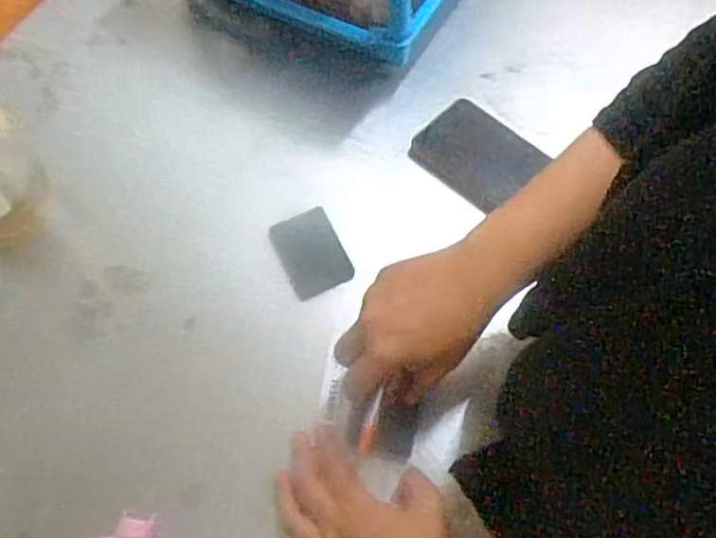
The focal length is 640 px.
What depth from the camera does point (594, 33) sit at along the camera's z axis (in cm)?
69.5

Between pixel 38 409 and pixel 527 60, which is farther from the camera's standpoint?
pixel 527 60

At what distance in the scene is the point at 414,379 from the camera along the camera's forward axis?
0.446m

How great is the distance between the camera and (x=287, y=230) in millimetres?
569

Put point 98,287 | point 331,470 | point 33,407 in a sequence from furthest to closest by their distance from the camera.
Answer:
point 98,287, point 33,407, point 331,470

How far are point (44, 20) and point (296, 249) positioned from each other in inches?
16.39

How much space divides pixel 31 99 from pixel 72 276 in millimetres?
228

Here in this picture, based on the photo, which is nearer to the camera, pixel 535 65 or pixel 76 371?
pixel 76 371

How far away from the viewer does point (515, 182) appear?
596mm

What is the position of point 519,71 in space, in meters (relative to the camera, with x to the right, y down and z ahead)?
(0.171, -0.209, 0.676)

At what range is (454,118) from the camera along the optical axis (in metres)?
0.616

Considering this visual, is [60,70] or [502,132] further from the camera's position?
[60,70]

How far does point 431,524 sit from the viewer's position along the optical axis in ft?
1.410

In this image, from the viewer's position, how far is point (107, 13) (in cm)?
73.2

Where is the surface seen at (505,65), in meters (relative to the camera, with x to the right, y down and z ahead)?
(0.157, -0.216, 0.678)

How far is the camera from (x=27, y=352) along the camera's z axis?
53.2 cm

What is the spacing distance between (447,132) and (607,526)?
36.6cm

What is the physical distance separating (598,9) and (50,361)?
659 mm

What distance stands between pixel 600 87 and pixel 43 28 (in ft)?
2.007

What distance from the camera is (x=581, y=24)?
69.6 cm

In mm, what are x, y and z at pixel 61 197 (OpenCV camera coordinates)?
(-294, -71, 630)

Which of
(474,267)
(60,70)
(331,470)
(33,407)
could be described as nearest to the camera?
(474,267)

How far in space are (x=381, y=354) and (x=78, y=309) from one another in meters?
0.302
